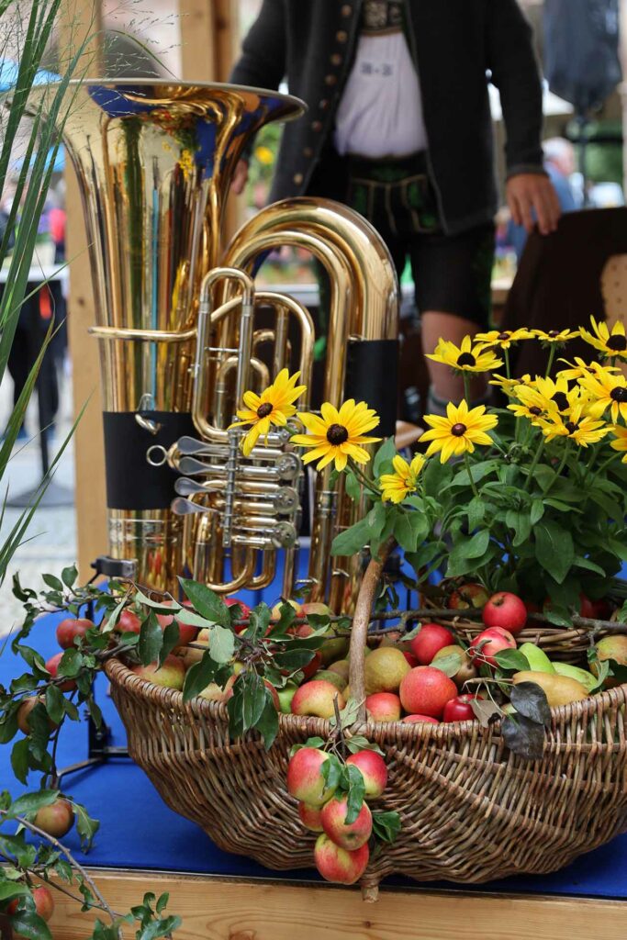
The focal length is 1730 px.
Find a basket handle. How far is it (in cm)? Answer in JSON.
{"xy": [363, 625], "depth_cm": 209.2}
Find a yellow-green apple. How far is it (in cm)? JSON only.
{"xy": [308, 777], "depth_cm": 195.5}
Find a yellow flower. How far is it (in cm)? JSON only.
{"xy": [338, 434], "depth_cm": 204.9}
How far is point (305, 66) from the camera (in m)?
3.222
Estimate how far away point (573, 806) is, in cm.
203.5
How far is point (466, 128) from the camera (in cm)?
324.7
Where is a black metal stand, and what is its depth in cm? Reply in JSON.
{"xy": [104, 732], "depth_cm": 258.8}
